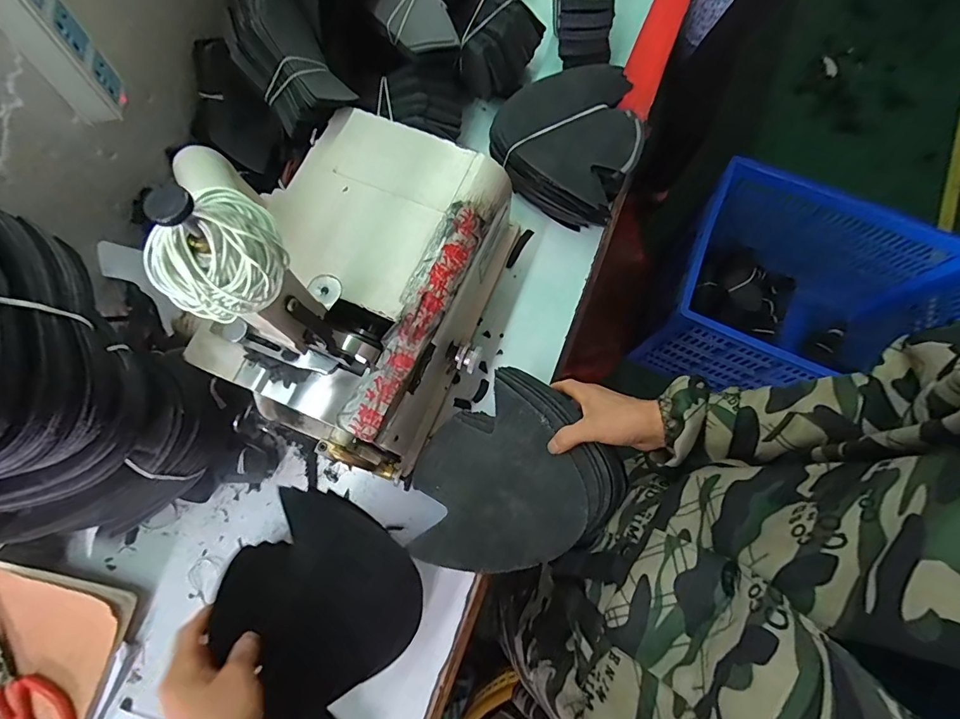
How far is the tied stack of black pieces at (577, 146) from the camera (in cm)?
64.7
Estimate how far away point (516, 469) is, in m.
0.456
